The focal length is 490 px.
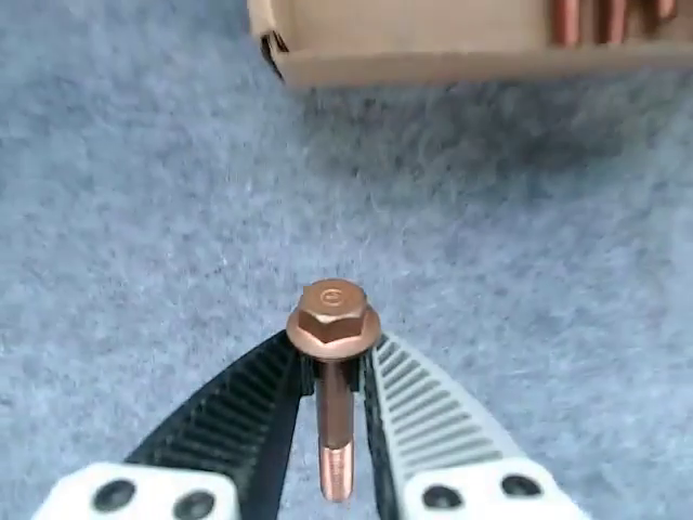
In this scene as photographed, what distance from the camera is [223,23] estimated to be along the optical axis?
0.572 feet

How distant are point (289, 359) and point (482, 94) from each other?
0.129 m

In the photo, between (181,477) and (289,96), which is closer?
(181,477)

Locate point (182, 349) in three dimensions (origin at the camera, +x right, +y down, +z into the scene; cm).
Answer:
(-6.4, 3.9, 20.4)

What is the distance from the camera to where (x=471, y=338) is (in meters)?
0.213

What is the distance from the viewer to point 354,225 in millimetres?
196

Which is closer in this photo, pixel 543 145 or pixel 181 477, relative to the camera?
pixel 181 477

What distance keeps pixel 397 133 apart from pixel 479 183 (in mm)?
38

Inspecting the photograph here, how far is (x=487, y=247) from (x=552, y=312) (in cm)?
4.2

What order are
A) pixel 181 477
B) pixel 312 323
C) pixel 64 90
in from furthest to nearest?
pixel 64 90
pixel 312 323
pixel 181 477

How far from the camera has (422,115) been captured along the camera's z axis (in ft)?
0.612

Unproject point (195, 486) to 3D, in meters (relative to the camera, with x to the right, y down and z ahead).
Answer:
(-0.021, 0.034, 0.072)

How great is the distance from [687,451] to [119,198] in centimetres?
27.9

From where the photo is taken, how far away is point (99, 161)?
7.20 inches

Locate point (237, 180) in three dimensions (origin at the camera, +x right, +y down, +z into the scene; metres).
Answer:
(-0.039, -0.028, 0.189)

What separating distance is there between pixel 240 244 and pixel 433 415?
0.123 metres

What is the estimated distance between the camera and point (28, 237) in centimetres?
18.8

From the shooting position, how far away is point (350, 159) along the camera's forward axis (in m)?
0.189

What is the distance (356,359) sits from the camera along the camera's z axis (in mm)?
113

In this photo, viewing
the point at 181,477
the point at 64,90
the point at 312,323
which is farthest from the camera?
the point at 64,90

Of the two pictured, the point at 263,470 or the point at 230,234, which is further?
the point at 230,234

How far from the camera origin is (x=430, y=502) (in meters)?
0.072
